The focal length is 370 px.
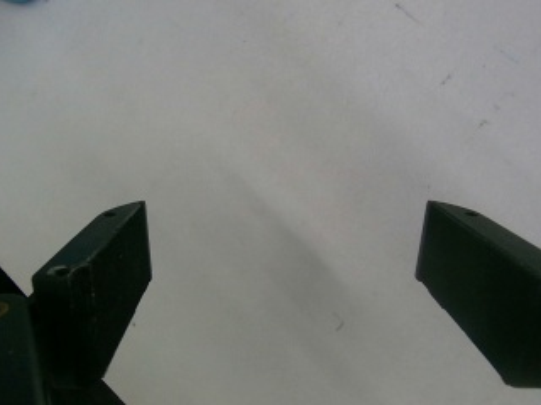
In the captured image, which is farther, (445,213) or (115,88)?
(115,88)

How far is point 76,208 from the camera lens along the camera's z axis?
0.186m

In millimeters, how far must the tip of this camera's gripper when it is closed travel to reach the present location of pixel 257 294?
76

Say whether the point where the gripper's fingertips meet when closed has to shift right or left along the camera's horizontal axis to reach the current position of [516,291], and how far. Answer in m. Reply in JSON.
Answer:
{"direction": "right", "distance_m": 0.043}

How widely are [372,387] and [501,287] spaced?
4.67 inches

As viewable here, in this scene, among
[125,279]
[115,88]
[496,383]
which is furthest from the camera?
[115,88]

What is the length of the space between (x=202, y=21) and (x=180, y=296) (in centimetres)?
14.4

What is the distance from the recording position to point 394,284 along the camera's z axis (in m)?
0.175

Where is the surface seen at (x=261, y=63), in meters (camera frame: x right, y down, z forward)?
(-0.005, -0.072, 0.189)

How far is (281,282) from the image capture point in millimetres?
178

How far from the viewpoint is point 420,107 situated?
183 mm

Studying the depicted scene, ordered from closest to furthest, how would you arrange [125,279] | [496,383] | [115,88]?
[125,279], [496,383], [115,88]

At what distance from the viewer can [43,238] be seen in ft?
0.607

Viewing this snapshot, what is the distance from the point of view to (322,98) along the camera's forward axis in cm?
18.5

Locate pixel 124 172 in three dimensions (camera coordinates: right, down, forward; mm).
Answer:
(-76, -15, 186)

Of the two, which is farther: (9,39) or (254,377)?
(9,39)

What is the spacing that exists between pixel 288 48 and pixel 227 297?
0.130m

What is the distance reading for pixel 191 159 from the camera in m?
0.185

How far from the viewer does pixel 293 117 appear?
0.608 feet

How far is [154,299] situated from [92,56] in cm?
13.5

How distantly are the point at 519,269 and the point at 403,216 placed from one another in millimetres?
109

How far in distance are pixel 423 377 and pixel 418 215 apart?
0.243 ft

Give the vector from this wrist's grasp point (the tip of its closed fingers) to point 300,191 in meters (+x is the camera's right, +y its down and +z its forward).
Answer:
(0.012, -0.012, 0.069)

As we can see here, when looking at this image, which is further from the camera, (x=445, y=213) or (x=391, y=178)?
(x=391, y=178)

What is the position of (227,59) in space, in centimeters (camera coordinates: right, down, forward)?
(-2.3, -7.4, 19.0)

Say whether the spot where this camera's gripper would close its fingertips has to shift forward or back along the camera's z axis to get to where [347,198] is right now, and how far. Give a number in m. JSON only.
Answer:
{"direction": "forward", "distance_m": 0.067}

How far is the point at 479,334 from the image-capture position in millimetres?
82
